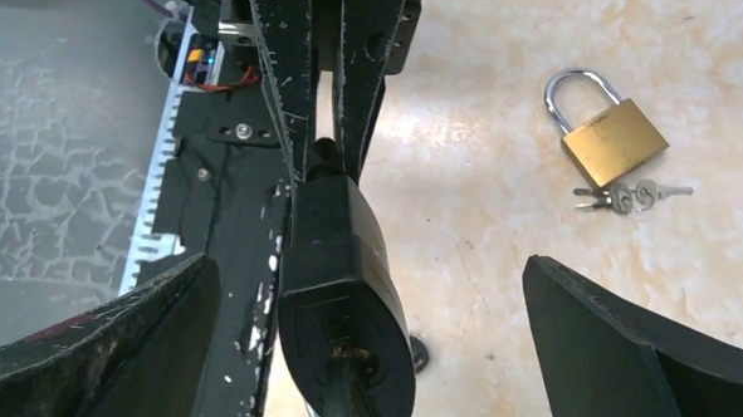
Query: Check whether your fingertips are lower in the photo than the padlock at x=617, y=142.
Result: Yes.
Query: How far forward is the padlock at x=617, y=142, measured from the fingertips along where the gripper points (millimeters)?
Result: 220mm from the fingertips.
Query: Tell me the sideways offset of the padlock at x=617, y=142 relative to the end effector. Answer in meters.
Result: That's 0.182m right.
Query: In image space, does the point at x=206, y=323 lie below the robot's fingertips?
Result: Yes.
